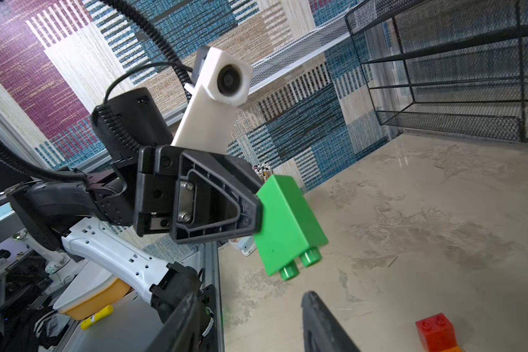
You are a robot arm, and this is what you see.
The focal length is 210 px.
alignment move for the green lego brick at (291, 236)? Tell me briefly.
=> Slide 0.7 inches to the right and 1.1 inches up.
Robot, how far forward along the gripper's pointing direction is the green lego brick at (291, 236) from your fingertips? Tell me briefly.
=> 0.5 inches from the fingertips.
